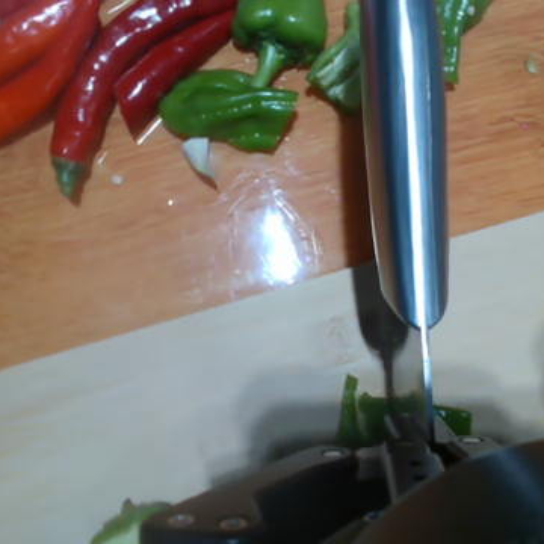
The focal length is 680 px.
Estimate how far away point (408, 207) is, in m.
0.189
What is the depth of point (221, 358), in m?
0.263
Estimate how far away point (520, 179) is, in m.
0.290
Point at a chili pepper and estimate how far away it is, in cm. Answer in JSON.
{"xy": [278, 24], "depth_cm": 27.2}
